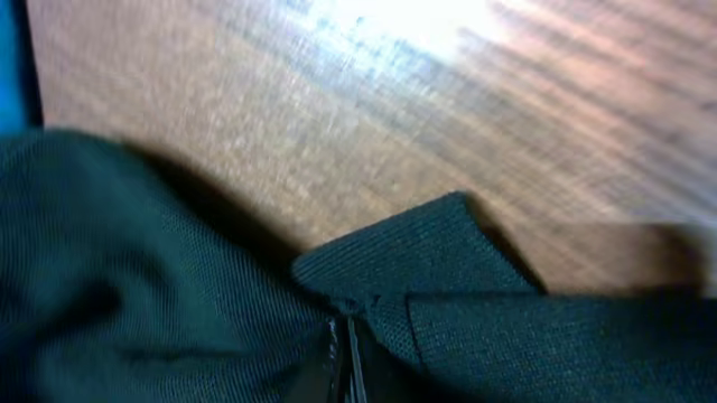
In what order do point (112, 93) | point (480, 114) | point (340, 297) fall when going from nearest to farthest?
1. point (480, 114)
2. point (340, 297)
3. point (112, 93)

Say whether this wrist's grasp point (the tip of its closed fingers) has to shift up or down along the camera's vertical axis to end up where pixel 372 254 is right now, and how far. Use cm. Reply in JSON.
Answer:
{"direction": "up", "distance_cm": 2.2}

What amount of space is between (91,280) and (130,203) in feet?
0.136

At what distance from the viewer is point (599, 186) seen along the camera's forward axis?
0.210 feet

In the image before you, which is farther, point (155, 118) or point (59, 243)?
point (59, 243)

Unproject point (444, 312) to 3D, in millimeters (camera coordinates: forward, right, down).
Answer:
(83, 21, 26)

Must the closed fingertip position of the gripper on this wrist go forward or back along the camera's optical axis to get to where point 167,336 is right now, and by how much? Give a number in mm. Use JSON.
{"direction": "forward", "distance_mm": 26}

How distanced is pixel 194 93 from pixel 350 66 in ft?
0.164

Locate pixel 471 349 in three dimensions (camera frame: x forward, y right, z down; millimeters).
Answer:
(81, 26, 34)

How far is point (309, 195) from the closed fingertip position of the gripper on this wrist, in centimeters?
3.8

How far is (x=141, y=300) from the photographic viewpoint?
125mm

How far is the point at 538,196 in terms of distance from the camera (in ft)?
0.227

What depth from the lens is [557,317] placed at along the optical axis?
0.239 feet

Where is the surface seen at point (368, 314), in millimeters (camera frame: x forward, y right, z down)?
(93, 3, 29)

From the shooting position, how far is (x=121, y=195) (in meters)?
0.120

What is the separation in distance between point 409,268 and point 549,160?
38 millimetres

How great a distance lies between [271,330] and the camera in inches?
3.97

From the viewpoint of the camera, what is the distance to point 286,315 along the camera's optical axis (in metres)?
0.099

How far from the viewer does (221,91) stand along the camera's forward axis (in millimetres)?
96

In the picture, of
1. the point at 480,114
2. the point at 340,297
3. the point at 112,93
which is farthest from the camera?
the point at 112,93

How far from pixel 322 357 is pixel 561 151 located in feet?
0.191

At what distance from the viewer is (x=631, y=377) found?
2.71 inches

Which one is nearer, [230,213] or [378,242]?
[378,242]

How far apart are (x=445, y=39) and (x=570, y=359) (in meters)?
0.068

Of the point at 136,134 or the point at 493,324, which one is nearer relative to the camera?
the point at 493,324

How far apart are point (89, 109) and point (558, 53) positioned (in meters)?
0.145

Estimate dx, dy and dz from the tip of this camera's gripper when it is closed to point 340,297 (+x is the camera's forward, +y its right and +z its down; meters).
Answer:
(0.002, -0.004, -0.009)
